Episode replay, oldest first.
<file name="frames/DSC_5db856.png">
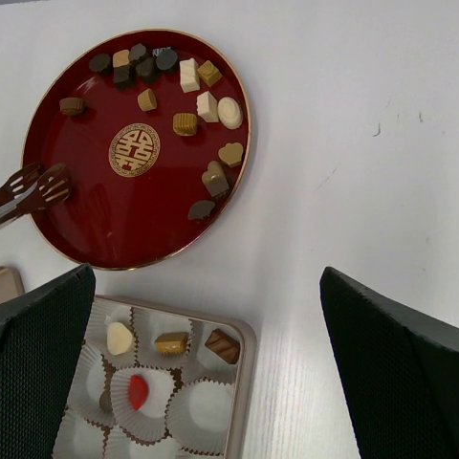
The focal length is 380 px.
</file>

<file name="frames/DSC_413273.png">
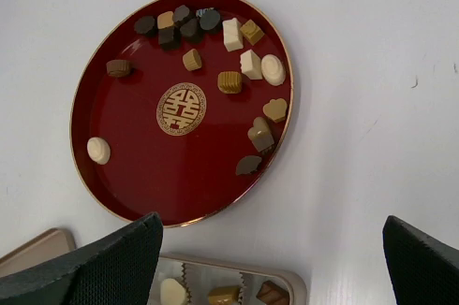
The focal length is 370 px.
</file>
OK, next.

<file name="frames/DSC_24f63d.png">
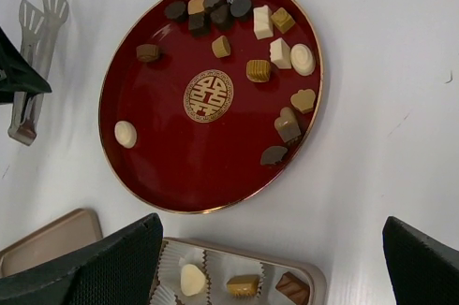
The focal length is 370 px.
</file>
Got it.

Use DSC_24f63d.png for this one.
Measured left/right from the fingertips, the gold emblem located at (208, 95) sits 9 centimetres left.
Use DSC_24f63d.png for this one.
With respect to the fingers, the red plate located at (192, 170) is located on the left.
